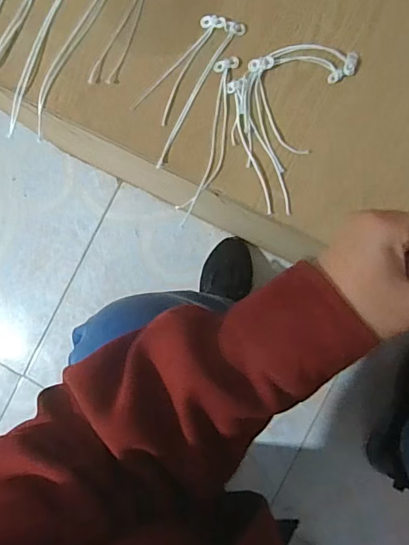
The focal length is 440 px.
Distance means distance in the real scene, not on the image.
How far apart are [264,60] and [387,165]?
0.141 meters

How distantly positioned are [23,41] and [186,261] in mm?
469

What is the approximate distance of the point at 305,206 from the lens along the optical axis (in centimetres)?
38.2

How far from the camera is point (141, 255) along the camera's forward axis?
0.816m

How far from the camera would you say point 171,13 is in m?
0.402

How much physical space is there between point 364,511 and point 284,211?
0.599 m

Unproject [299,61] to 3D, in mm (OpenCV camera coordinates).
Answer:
(83, -186, 383)

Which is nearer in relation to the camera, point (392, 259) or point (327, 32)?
point (392, 259)

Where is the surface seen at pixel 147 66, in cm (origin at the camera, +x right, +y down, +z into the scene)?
(-5.3, -19.2, 40.4)

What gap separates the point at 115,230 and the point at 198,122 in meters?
0.456

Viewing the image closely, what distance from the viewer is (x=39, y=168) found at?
83.6 cm

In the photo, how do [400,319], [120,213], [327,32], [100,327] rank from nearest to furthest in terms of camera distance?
[400,319]
[100,327]
[327,32]
[120,213]

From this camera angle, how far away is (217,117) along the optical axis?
39.4 centimetres

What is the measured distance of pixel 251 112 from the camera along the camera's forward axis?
388 millimetres

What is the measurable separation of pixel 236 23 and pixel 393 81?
147 mm

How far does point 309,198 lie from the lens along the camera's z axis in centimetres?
38.2

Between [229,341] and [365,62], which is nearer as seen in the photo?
[229,341]

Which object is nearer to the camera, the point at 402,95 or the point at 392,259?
the point at 392,259

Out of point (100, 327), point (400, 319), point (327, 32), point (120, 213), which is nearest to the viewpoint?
point (400, 319)

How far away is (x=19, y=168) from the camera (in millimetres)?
844

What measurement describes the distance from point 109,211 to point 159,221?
0.317 ft

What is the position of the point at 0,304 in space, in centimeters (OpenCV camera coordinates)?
(-38.9, 6.0, 84.9)

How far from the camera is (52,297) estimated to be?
0.840 meters
